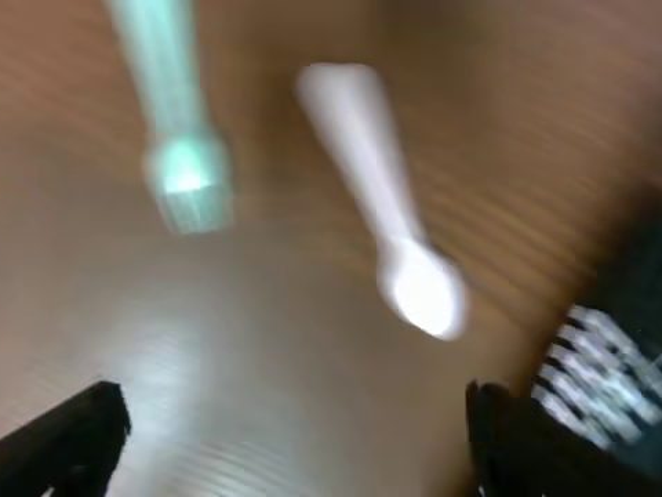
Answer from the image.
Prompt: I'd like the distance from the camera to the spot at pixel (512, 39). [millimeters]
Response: 246 millimeters

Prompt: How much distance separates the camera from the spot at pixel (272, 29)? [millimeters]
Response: 227 millimeters

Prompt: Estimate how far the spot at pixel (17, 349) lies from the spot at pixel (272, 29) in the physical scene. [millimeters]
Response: 217 millimeters

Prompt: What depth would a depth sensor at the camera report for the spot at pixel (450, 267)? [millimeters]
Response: 255 millimeters

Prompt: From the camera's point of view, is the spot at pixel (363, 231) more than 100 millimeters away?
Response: Yep

